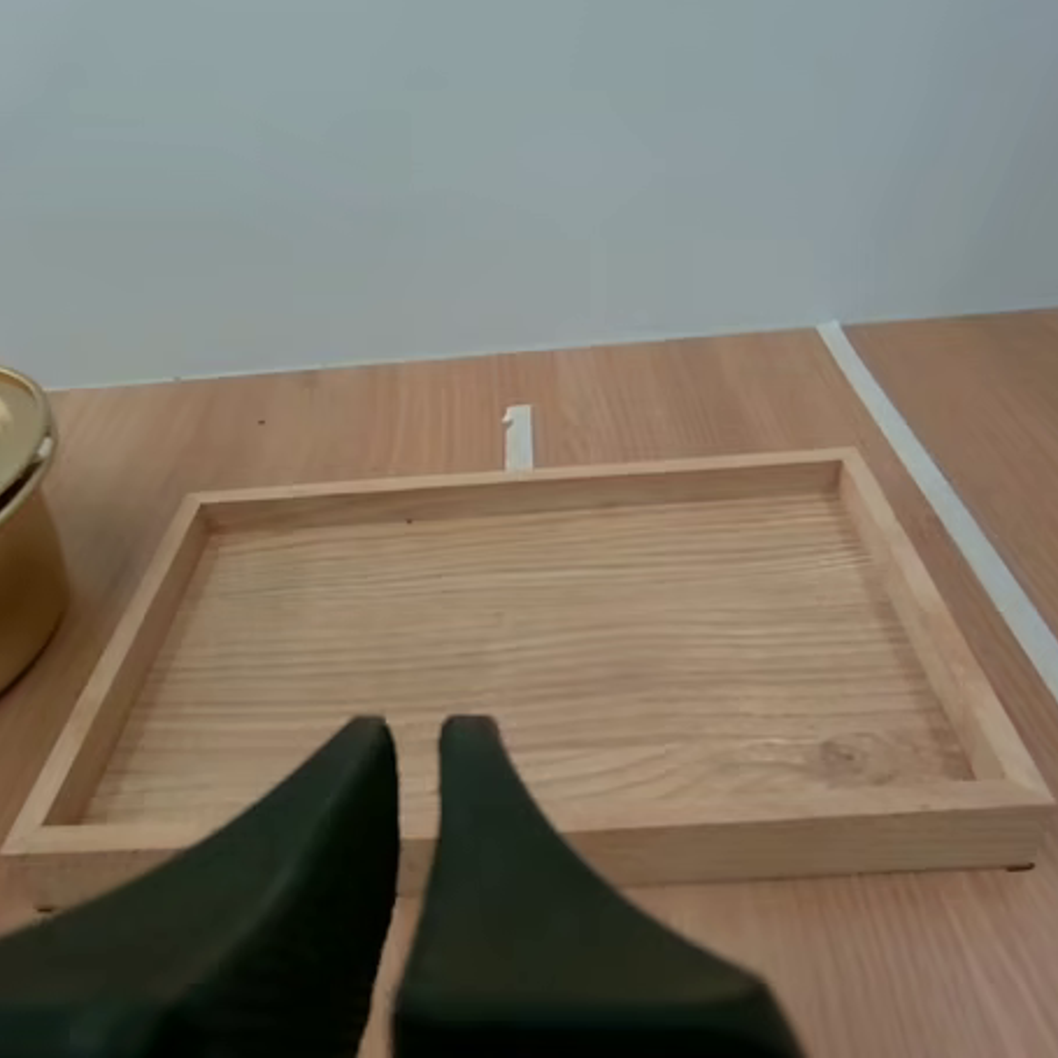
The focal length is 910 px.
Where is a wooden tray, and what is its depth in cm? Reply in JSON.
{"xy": [726, 673], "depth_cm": 27.4}
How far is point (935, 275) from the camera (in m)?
0.458
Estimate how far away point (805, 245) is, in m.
0.448
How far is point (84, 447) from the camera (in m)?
0.439
